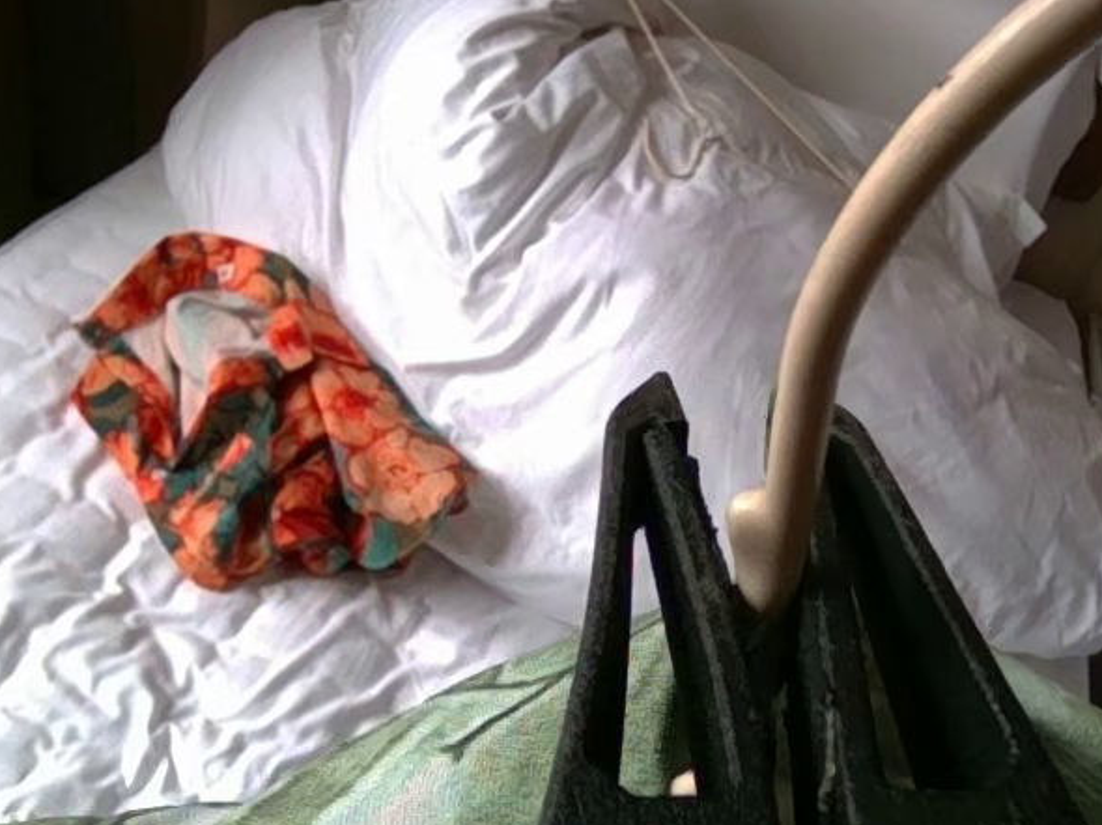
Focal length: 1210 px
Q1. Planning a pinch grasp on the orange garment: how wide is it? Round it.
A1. ~9 inches.

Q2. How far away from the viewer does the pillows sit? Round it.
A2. ~41 inches.

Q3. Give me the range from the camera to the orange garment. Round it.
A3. ~39 inches.

